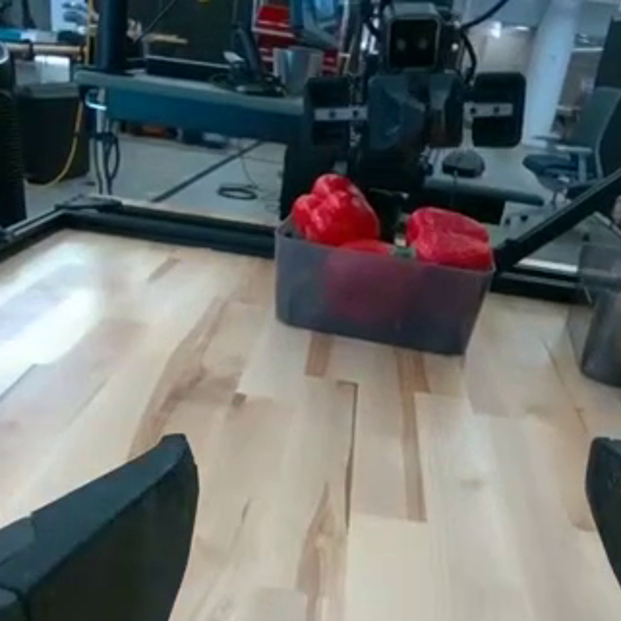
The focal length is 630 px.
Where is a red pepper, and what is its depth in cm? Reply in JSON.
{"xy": [331, 219], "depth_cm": 57.8}
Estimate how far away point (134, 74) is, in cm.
108.4
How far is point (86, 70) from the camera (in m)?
1.033
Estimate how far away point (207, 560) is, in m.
0.305
